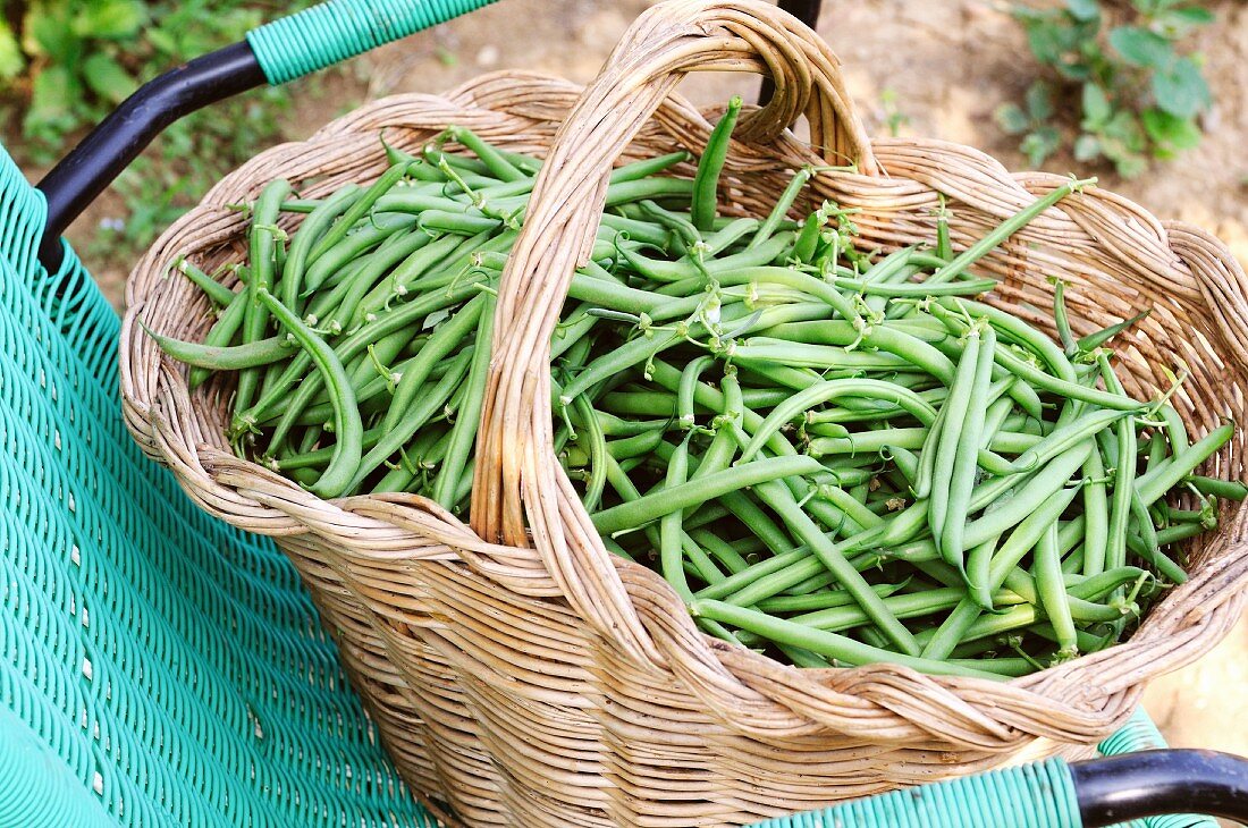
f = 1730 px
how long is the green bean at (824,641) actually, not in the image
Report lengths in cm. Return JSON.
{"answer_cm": 13.0}
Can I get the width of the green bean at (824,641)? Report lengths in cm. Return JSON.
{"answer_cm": 0.8}
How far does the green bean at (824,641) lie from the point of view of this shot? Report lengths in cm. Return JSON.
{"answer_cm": 70.8}
